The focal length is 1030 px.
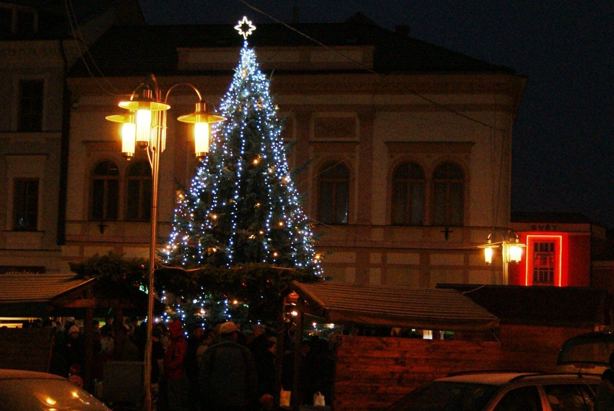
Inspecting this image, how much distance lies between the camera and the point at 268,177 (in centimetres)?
2683

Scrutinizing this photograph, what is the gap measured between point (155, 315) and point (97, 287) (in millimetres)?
7179

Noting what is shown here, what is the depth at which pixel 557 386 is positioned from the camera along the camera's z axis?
11.5 m

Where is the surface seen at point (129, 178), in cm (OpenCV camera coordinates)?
(-647, -99, 3735)

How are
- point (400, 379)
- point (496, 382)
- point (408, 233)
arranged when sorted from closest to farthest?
point (496, 382)
point (400, 379)
point (408, 233)

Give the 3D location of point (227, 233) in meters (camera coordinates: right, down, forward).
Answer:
(-2.05, 0.72, 26.50)

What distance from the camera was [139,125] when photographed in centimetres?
1482

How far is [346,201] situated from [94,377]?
60.9 feet

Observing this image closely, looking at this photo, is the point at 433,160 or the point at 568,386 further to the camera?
the point at 433,160

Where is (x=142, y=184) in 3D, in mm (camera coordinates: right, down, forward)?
(-6003, -773, 37411)

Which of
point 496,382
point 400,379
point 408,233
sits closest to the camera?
point 496,382

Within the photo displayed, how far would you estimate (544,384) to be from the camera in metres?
11.3

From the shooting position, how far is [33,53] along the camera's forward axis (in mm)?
38005

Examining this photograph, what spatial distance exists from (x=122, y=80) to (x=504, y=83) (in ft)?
44.6

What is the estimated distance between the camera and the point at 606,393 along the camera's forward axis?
8929 millimetres

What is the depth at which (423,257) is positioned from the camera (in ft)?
116

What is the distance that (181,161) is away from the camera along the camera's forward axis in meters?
37.3

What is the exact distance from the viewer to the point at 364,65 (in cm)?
3595

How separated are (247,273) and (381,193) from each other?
20071mm

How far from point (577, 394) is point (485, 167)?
2429 centimetres

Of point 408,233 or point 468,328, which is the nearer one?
point 468,328

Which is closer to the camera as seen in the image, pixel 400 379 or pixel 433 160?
pixel 400 379

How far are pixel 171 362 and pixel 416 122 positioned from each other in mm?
20388
